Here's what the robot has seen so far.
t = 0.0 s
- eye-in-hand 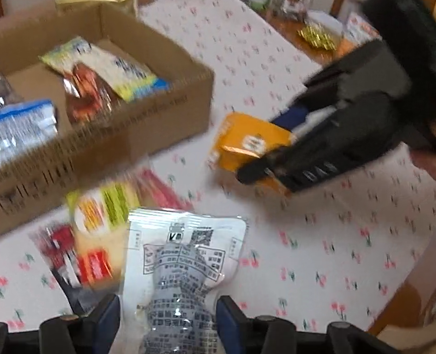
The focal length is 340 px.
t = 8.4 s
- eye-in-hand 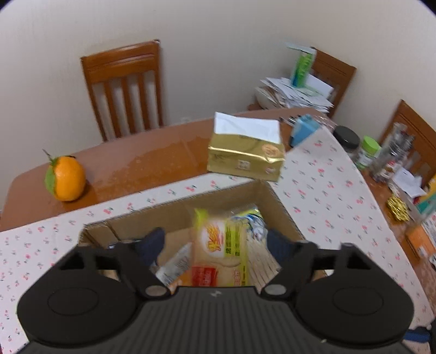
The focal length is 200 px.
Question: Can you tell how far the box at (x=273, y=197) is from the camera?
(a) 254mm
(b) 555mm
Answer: a

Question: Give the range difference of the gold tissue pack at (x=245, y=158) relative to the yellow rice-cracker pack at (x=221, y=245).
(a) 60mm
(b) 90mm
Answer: b

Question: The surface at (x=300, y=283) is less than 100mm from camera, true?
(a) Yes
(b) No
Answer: a

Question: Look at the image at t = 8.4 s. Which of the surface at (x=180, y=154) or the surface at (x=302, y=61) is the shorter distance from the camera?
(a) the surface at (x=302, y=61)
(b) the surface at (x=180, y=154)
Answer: b

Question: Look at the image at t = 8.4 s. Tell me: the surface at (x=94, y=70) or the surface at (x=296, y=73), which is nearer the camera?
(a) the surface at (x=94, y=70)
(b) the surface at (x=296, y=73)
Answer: a

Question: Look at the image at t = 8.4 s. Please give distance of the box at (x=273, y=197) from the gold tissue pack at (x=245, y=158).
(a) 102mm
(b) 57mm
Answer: a

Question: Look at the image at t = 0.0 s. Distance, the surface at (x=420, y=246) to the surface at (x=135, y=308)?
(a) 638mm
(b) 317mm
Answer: b

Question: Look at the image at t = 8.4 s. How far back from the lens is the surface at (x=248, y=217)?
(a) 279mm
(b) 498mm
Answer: a

